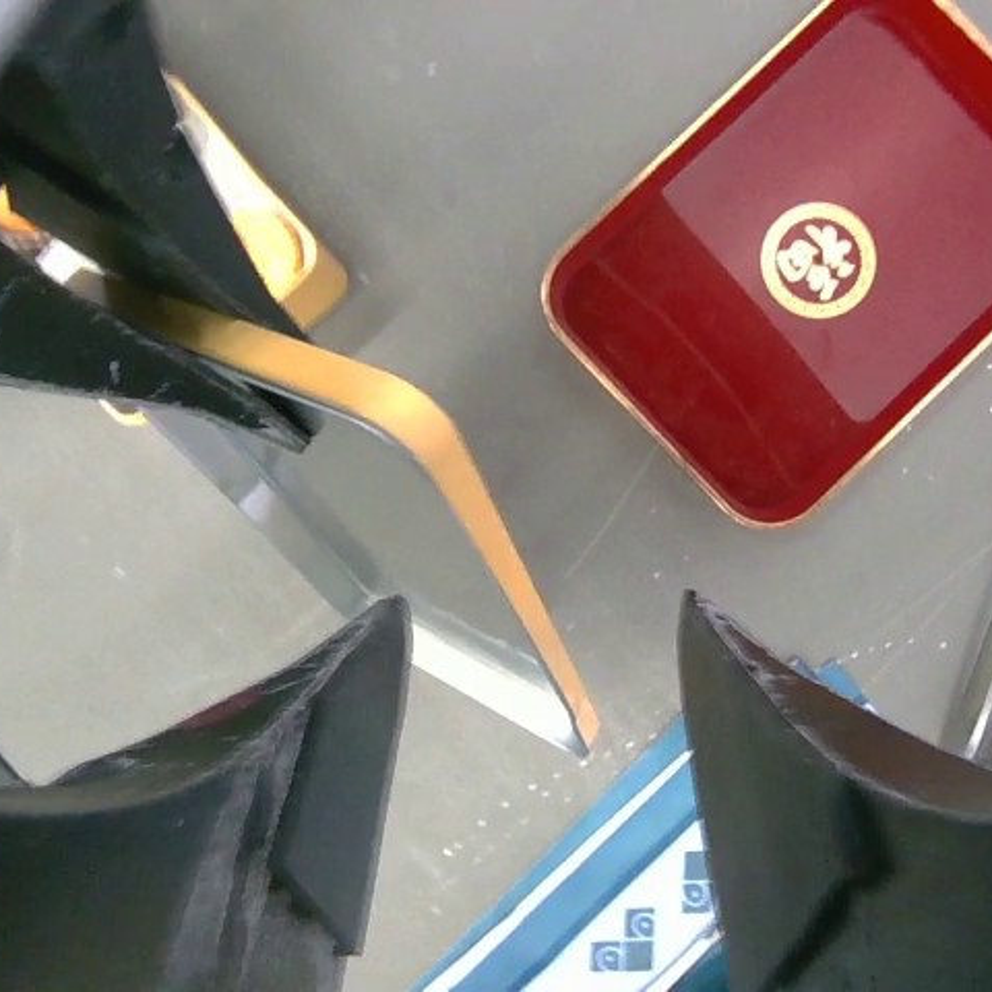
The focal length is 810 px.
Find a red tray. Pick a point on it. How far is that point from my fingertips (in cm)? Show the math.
Where the fingertips would meet: pixel (543, 613), depth ~ 14.9 cm
Red tray: pixel (796, 277), depth ~ 39.1 cm
Forward = object depth - fingertip depth = 39.1 - 14.9 = 24.2 cm
Right of the fingertips ~ 11.6 cm
Down from the fingertips ~ -12.9 cm
Total distance = sqrt(forward**2 + right**2 + down**2) = sqrt(24.2**2 + 11.6**2 + (-12.9)**2) = 29.8 cm
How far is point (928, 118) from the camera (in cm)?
39.2
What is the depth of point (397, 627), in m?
0.14
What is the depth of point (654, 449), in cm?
39.3
